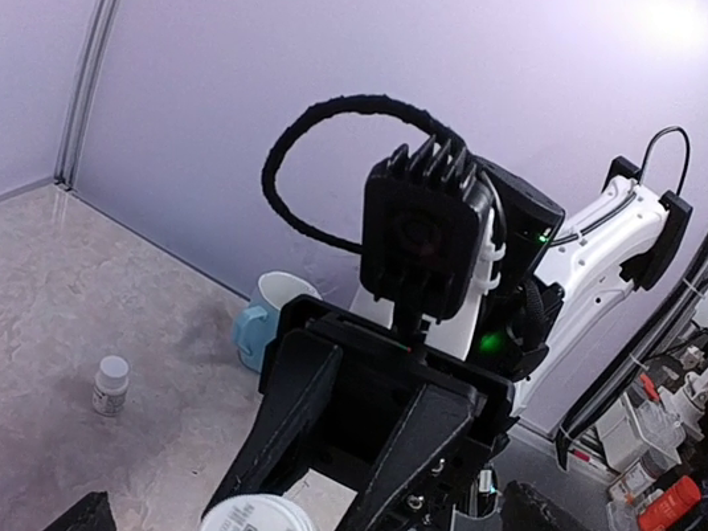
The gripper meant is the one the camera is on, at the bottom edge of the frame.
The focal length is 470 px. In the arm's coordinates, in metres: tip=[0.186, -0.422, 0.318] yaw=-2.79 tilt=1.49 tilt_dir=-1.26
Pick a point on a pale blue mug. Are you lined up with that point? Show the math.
Pale blue mug: pixel (256, 326)
Spot straight below the gripper: (304, 525)
Error right in the image ~ 0.036 m (measured in the arm's xy plane; from this camera angle, the point appears left of the landing spot)
Error up in the image ~ 0.371 m
Image right, in the arm's axes = (cos(yaw), sin(yaw)) = (cos(-2.79), sin(-2.79)) = (-0.939, -0.344)
Image up, in the arm's axes = (-sin(yaw), cos(yaw)) = (0.344, -0.939)
Move = error right * image right + error up * image up = 0.036 * (-0.939, -0.344) + 0.371 * (0.344, -0.939) = (0.094, -0.361) m
New position = tip + move = (0.186, -0.422) + (0.094, -0.361) = (0.280, -0.783) m
Length of the move = sqrt(0.094**2 + (-0.361)**2) = 0.373 m
Lined up (within 0.02 m)? 0.373 >= 0.02, so no
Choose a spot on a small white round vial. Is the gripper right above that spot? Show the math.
Small white round vial: pixel (111, 376)
Spot straight below the gripper: (304, 525)
Error right in the image ~ -0.093 m
Error up in the image ~ 0.256 m
Image right, in the arm's axes = (cos(yaw), sin(yaw)) = (cos(-2.79), sin(-2.79)) = (-0.939, -0.344)
Image up, in the arm's axes = (-sin(yaw), cos(yaw)) = (0.344, -0.939)
Move = error right * image right + error up * image up = -0.093 * (-0.939, -0.344) + 0.256 * (0.344, -0.939) = (0.175, -0.208) m
New position = tip + move = (0.186, -0.422) + (0.175, -0.208) = (0.361, -0.630) m
Length of the move = sqrt(0.175**2 + (-0.208)**2) = 0.272 m
Lined up (within 0.02 m)? 0.272 >= 0.02, so no
